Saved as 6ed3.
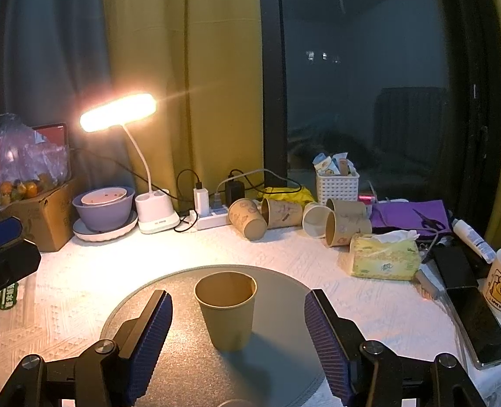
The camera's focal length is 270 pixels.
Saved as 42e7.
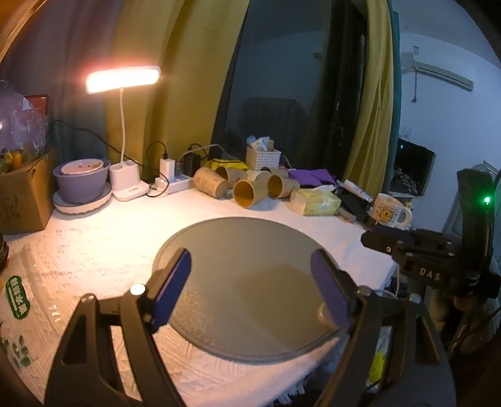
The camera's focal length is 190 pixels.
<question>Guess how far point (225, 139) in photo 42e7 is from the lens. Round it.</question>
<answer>It's 0.70 m away.</answer>
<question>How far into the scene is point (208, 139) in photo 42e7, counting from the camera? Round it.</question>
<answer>Approximately 0.59 m.</answer>
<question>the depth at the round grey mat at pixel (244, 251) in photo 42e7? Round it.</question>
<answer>Maybe 0.33 m.</answer>
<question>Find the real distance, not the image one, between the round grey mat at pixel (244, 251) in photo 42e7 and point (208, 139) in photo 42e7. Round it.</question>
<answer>~0.41 m</answer>
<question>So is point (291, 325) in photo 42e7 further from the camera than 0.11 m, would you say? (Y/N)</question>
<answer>Y</answer>
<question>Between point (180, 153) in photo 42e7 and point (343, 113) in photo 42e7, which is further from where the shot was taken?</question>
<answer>That would be point (343, 113) in photo 42e7.</answer>
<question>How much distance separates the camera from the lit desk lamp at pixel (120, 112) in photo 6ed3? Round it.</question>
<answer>Close to 0.46 m.</answer>
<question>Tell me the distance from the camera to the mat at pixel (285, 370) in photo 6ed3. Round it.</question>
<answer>Close to 0.25 m.</answer>
